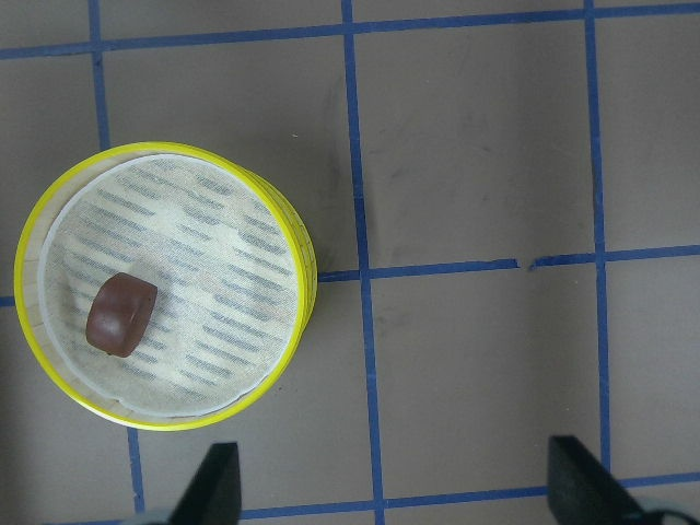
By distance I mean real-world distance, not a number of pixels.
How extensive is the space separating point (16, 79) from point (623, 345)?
2.152ft

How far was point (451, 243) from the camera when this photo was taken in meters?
0.504

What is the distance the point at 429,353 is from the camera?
1.678ft

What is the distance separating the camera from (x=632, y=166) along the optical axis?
0.503 meters

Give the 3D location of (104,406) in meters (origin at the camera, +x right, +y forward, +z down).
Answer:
(-0.197, 0.395, 0.115)

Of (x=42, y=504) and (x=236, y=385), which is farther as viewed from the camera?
(x=42, y=504)

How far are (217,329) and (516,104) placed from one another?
1.158ft

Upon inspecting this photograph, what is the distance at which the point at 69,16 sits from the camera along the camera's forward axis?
481 mm

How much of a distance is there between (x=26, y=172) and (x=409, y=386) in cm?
43.2

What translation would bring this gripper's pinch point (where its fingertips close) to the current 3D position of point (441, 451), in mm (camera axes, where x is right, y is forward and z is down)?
(76, 359, 137)

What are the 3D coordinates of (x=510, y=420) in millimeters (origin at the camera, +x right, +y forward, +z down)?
(158, 519, 166)

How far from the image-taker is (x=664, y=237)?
50.9 cm

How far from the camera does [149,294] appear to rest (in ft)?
1.325

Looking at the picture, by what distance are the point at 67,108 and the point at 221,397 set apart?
12.49 inches

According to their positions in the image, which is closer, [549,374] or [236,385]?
[236,385]

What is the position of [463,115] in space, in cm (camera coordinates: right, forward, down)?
(10.4, 49.6, -14.1)

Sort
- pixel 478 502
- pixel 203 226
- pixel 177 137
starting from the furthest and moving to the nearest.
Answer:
pixel 478 502 > pixel 177 137 > pixel 203 226

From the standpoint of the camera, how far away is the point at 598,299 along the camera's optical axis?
1.680 feet

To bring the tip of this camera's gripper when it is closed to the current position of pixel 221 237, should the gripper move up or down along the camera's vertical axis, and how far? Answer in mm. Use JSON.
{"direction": "up", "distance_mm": 77}

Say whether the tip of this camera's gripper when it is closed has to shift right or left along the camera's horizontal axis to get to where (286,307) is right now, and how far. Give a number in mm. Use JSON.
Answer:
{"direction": "left", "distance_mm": 69}

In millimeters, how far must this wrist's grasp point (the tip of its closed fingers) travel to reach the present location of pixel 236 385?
282

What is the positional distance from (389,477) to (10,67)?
0.551 m

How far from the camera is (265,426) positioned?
512 mm

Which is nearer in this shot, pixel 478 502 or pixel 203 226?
pixel 203 226

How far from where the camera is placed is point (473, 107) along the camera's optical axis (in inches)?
19.50

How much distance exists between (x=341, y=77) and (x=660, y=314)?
0.400m

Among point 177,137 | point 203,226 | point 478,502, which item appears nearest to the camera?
point 203,226
